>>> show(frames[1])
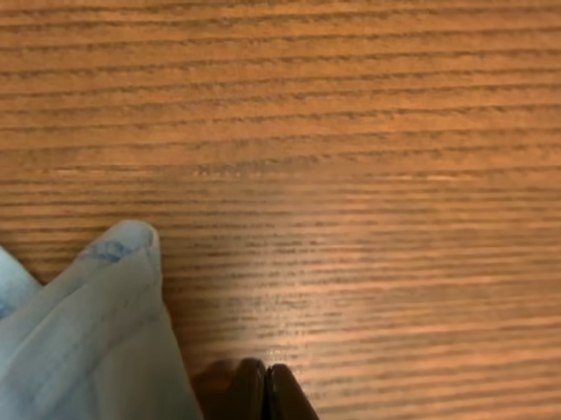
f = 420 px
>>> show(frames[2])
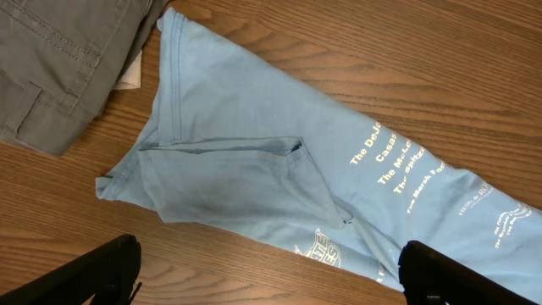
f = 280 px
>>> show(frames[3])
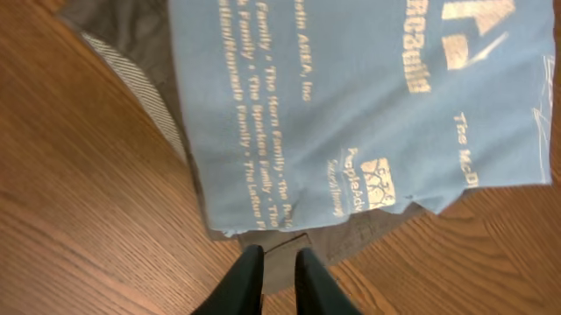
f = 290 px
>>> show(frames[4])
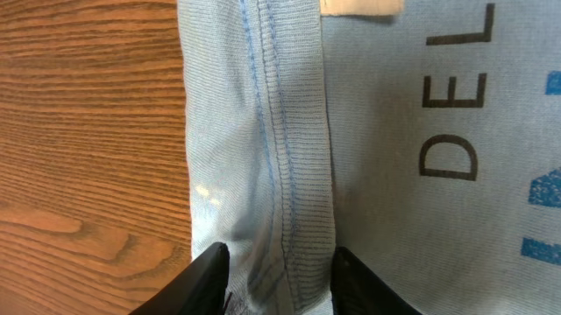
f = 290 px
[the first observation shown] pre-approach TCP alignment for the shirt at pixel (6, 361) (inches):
left: 2.4 / up: 0.0
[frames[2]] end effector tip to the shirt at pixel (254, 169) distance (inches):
8.2
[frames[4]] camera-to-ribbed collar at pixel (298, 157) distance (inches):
3.5
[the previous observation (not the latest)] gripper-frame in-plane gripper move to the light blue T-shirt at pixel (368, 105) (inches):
right: 1.8 / up: 1.2
